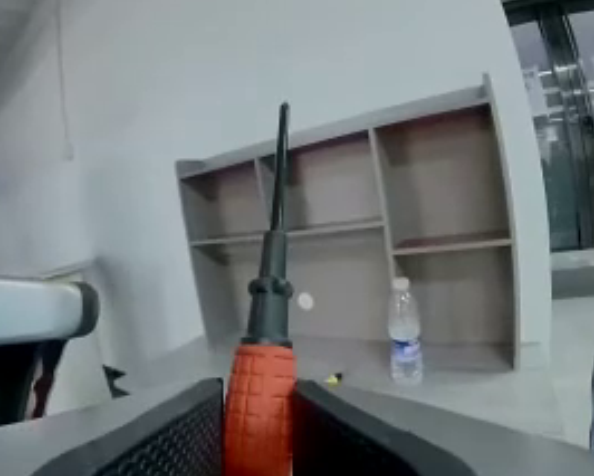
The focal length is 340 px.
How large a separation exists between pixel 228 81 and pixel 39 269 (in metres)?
1.92

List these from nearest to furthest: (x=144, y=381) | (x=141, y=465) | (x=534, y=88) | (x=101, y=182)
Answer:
(x=141, y=465), (x=144, y=381), (x=101, y=182), (x=534, y=88)

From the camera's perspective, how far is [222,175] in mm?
1040

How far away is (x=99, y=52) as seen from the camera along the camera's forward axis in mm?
1262

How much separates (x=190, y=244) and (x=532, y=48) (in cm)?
352.2

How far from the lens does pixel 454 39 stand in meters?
0.68

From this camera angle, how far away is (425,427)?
7.6 cm

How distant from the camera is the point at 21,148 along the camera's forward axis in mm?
1817

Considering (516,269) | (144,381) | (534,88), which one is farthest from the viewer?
(534,88)

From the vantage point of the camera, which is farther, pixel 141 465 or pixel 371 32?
pixel 371 32

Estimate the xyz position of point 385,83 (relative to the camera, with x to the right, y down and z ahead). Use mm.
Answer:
(222, -373, 771)

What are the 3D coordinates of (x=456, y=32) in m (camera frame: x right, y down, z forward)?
(0.382, -0.466, 0.673)

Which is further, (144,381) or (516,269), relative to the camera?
(144,381)

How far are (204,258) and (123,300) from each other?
677mm

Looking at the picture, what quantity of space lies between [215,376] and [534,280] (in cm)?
78.8

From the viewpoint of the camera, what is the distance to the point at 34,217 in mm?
1817

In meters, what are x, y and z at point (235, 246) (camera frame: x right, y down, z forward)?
(-0.199, 0.030, 1.082)

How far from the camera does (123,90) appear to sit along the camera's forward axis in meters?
1.21

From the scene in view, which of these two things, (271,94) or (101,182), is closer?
(271,94)

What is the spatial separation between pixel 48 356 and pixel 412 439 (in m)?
0.16

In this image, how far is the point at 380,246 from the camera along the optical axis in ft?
2.83

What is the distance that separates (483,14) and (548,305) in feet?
2.21

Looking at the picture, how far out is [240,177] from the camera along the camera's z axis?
1011mm
